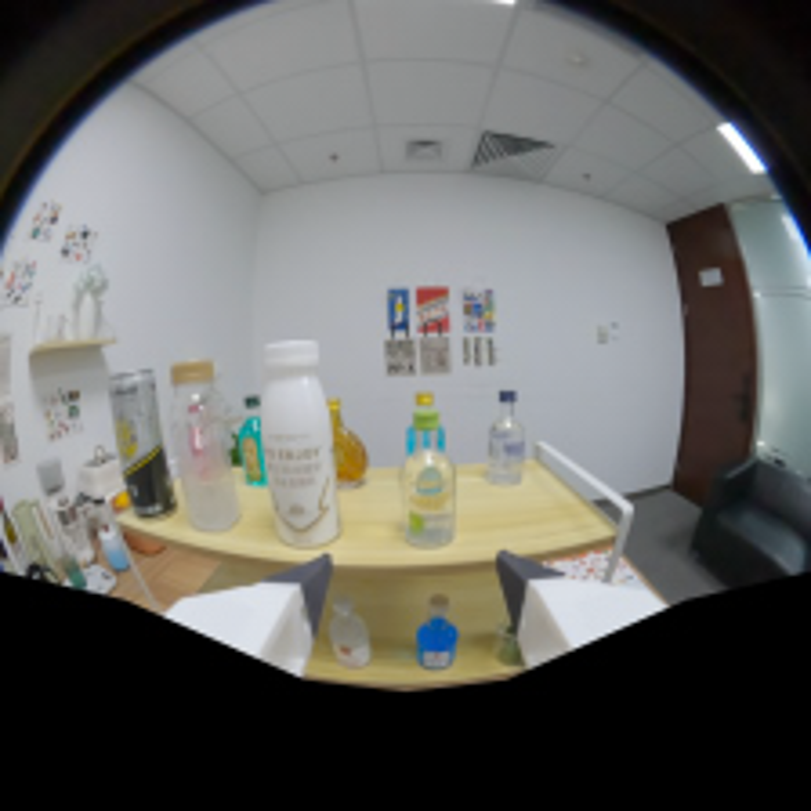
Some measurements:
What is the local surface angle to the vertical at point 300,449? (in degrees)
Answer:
3
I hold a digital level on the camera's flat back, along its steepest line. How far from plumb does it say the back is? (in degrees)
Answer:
10
